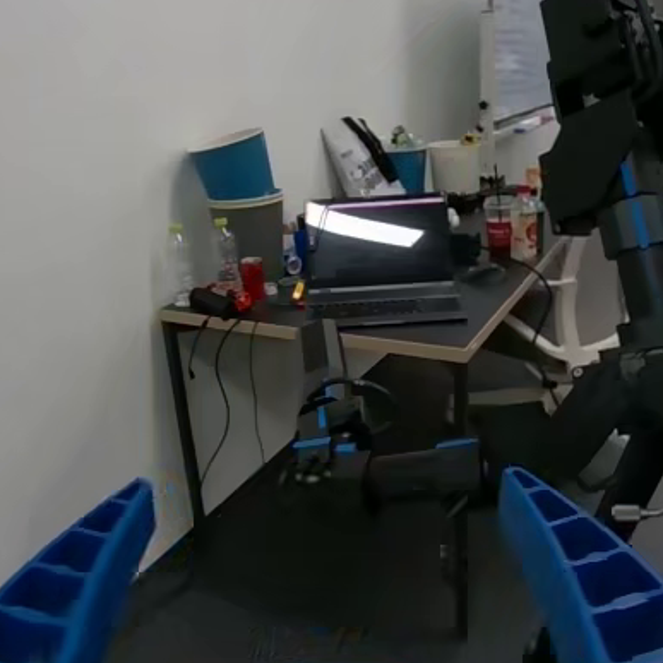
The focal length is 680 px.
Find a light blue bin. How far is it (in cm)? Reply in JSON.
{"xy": [244, 163], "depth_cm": 166.9}
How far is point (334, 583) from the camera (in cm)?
167.1
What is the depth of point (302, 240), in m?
1.827
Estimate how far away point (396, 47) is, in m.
2.716
